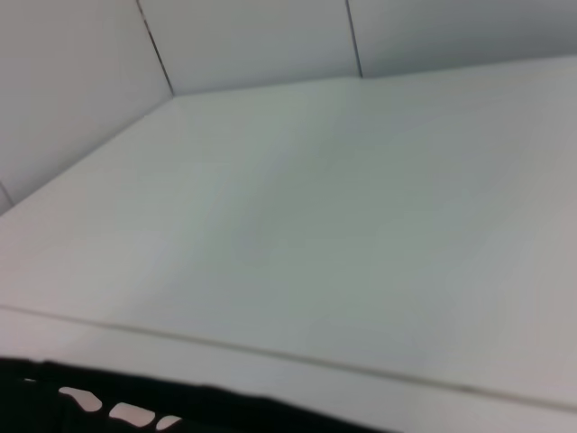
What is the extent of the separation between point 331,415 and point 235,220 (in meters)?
0.298

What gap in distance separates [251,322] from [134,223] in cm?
28.6

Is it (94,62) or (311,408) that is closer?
(311,408)

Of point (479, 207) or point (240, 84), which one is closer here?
point (479, 207)

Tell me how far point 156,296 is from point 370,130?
14.04 inches

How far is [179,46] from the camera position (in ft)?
3.338

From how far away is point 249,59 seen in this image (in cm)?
97.4

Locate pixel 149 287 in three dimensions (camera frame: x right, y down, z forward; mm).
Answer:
(-142, 68, 539)

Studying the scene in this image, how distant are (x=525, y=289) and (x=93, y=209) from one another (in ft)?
1.840

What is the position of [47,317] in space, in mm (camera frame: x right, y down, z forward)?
(-243, 97, 543)

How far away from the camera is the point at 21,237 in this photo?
2.389ft

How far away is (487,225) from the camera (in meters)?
0.476

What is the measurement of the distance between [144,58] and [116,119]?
5.12 inches

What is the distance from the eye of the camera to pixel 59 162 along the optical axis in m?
0.920

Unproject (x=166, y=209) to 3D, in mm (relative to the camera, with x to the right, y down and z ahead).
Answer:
(-159, -11, 681)

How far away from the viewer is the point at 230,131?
858 millimetres

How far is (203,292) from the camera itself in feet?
1.660

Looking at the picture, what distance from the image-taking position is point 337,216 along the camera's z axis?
1.829ft

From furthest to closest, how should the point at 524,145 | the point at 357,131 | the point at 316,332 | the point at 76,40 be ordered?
the point at 76,40 → the point at 357,131 → the point at 524,145 → the point at 316,332

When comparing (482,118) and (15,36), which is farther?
(15,36)

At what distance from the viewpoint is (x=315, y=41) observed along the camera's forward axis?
0.904m

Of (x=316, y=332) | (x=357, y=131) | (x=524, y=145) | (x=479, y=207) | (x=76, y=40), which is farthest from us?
(x=76, y=40)

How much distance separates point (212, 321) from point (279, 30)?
1.992ft
